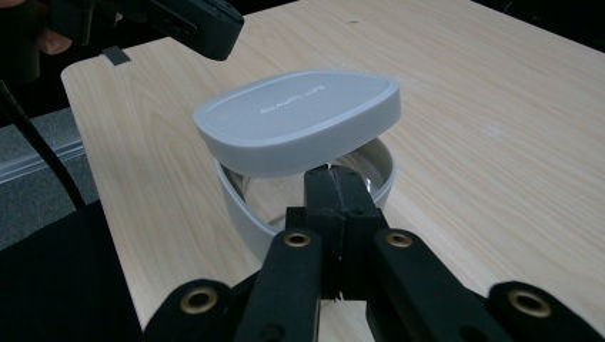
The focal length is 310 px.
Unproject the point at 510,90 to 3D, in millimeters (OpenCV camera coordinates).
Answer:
(236, -91, 349)

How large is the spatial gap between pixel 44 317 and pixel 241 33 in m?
0.38

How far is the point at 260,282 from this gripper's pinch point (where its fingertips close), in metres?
0.06

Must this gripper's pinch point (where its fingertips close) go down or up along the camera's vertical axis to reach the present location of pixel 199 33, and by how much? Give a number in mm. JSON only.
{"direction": "up", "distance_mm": 75}

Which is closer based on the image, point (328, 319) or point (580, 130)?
point (328, 319)

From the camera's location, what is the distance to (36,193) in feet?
3.23

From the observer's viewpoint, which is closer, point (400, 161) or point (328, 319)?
point (328, 319)

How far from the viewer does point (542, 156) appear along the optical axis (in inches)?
11.18

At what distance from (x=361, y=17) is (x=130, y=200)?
15.81 inches

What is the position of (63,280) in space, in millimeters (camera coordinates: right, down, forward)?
(-212, 97, 273)

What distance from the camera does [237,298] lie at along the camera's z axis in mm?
62

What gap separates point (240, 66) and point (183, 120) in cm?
11.0

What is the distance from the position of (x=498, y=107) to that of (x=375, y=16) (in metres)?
0.24

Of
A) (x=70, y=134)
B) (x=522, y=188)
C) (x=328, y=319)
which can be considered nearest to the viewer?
(x=328, y=319)

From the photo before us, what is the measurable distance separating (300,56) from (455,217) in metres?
0.27

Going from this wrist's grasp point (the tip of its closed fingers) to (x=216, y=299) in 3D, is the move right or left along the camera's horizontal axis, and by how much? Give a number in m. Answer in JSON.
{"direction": "left", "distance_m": 0.024}

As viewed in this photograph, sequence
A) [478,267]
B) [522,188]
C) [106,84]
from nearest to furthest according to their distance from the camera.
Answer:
1. [478,267]
2. [522,188]
3. [106,84]

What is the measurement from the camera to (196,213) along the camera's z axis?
242 mm

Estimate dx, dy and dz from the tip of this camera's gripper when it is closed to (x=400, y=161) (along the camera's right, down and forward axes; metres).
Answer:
(0.079, -0.015, 0.166)

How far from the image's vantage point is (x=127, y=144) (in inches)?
11.43

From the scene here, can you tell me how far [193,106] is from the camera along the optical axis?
1.072 feet

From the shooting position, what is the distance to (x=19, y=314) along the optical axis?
0.838 feet

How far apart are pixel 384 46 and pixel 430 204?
0.824 ft

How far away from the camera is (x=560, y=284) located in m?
0.21

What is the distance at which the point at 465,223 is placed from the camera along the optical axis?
0.24 m

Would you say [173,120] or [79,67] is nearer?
[173,120]

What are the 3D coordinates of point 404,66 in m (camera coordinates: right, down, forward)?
(0.125, -0.128, 0.378)
